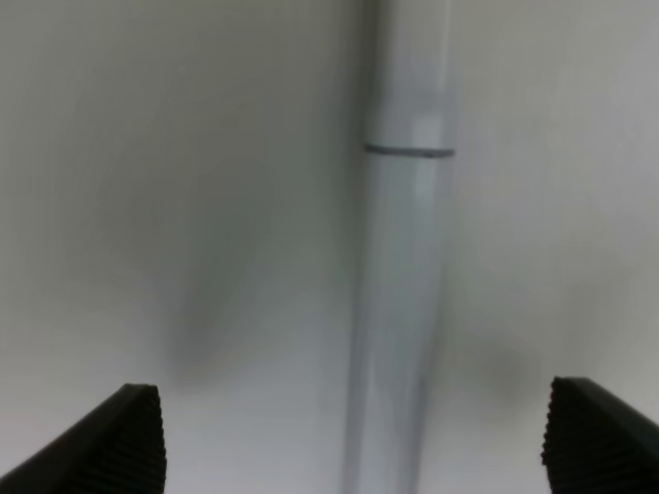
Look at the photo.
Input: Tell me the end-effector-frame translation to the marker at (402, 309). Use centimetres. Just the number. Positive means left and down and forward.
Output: -1.0, -1.8, 0.5
